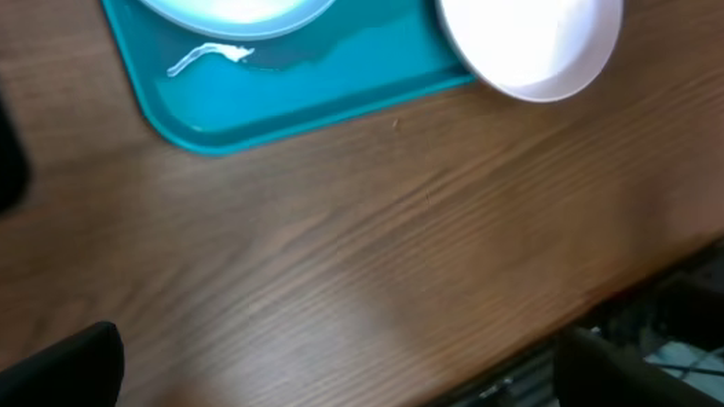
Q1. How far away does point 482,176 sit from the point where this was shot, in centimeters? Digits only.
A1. 40.8

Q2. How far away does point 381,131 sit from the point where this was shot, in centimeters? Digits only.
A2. 36.0

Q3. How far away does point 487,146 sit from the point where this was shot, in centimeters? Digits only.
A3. 40.5

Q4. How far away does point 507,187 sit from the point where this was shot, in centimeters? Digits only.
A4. 42.2

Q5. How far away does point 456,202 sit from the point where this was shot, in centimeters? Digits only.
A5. 40.0

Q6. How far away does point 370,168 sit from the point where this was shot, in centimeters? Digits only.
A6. 36.1

